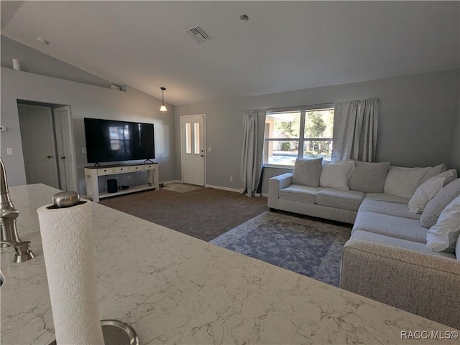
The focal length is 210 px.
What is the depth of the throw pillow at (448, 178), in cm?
230.0
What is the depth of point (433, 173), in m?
2.818
